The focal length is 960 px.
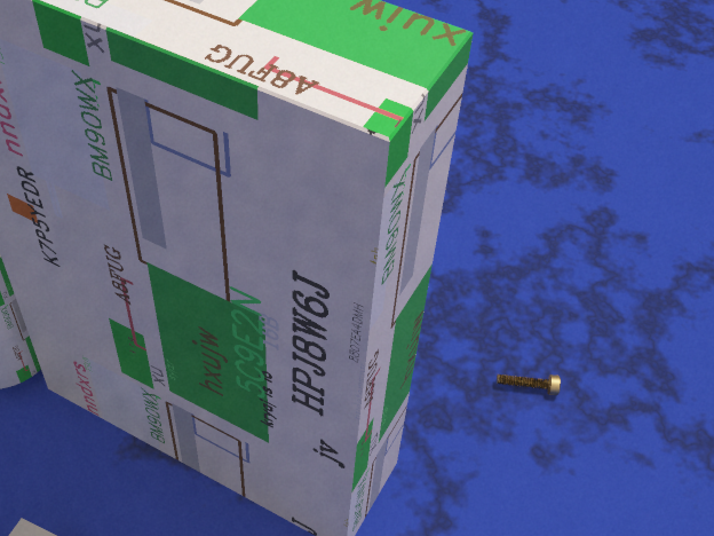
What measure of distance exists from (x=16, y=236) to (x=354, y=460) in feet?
0.586

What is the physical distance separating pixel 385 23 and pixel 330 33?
1.8cm

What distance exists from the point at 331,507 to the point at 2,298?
0.193 m

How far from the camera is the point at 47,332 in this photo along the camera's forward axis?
18.80 inches

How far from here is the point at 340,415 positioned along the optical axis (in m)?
0.388

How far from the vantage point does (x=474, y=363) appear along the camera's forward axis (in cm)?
55.9

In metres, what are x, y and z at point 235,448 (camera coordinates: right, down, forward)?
(-0.059, 0.087, 0.461)

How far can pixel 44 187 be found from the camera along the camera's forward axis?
1.245 feet

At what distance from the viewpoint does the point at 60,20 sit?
302 mm

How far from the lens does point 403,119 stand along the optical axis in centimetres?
27.4

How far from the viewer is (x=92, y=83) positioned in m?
0.317

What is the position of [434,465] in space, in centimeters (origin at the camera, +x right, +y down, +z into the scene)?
(4.1, 10.5, 51.6)

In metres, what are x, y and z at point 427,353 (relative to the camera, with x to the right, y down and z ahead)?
(0.041, 0.050, 0.562)

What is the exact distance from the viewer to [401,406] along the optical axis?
0.456 meters

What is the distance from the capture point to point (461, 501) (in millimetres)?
503

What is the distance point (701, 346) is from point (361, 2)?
36.0 centimetres

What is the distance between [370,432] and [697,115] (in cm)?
42.3
